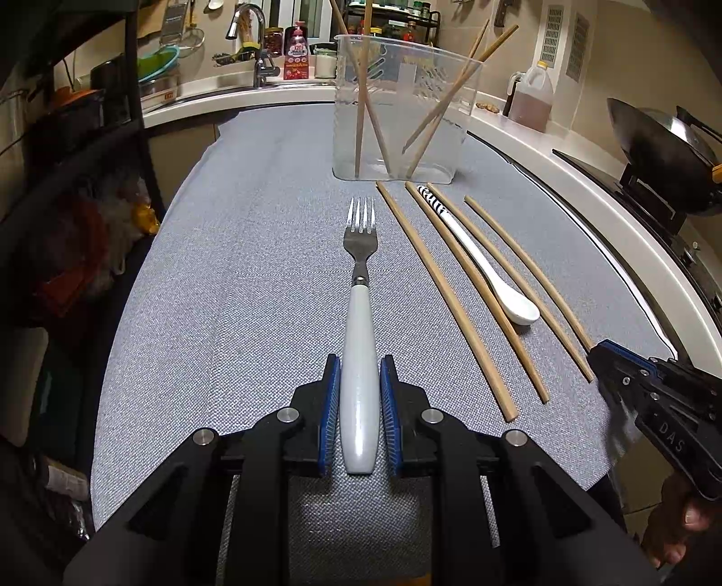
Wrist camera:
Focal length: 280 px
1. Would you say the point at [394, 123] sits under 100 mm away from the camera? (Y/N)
N
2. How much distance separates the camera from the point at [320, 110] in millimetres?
Somewhere near 534 mm.
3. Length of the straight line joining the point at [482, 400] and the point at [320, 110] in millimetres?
~648 mm
